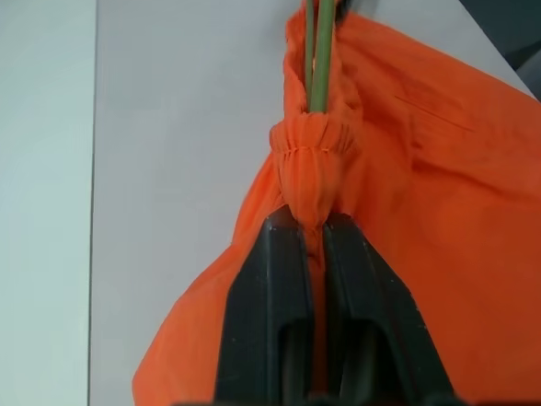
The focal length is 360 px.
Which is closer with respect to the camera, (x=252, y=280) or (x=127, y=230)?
(x=252, y=280)

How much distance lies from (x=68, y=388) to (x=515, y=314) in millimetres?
302

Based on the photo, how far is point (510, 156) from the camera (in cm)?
18.5

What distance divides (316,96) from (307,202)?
0.036 metres

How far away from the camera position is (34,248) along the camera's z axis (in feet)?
1.117

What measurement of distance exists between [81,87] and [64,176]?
0.381 feet

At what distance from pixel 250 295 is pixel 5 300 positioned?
362 millimetres

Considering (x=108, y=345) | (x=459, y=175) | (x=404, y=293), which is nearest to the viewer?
(x=404, y=293)

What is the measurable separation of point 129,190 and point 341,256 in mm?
297

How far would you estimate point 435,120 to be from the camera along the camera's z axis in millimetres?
189

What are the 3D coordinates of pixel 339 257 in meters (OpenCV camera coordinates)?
(0.013, 0.011, 0.071)

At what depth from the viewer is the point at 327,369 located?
7.1cm

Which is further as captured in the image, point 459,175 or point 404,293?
point 459,175

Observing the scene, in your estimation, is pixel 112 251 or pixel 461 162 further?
pixel 112 251

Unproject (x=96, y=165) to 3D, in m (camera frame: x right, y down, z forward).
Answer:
(-0.174, -0.038, 0.357)

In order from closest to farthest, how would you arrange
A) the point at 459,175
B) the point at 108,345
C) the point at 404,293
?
1. the point at 404,293
2. the point at 459,175
3. the point at 108,345

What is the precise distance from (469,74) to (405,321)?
184 millimetres

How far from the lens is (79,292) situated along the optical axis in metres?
0.305

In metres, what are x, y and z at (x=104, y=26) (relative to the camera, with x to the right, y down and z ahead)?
(-0.209, -0.223, 0.447)

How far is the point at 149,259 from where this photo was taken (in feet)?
0.964

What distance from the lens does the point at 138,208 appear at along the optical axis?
12.52 inches

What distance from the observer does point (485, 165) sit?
0.185 meters

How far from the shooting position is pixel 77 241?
0.327 meters
